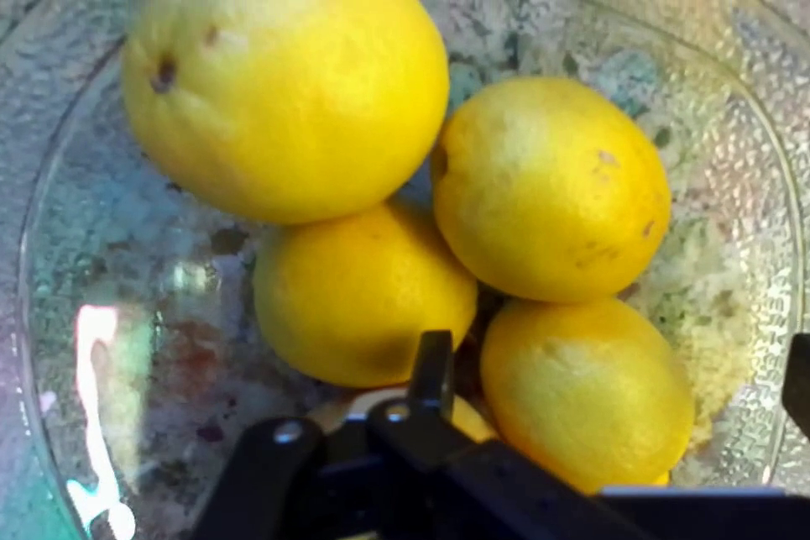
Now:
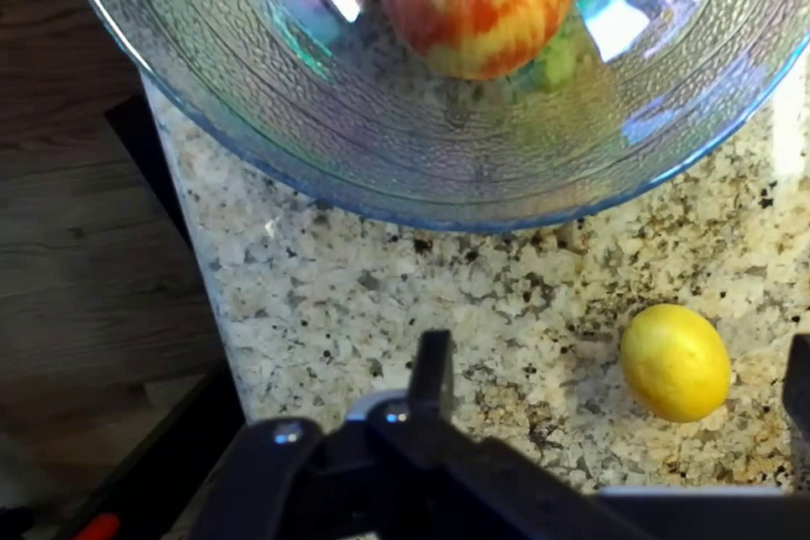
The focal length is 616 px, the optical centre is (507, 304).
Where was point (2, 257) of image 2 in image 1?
out of view
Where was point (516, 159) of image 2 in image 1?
out of view
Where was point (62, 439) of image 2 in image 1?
out of view
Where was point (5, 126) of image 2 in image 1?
out of view
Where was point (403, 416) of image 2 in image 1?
on the gripper
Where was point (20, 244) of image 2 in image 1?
out of view
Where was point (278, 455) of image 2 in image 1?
on the gripper
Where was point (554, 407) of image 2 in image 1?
out of view
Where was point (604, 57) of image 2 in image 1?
out of view
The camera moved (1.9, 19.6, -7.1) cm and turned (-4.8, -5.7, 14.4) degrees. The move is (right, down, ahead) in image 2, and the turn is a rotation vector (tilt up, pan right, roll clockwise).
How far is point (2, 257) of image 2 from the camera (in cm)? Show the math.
In image 1: out of view, so can't triangulate
Depth by eye ~ 125.8 cm
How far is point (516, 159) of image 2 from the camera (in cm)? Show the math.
In image 1: out of view, so can't triangulate
Depth by eye ~ 28.9 cm
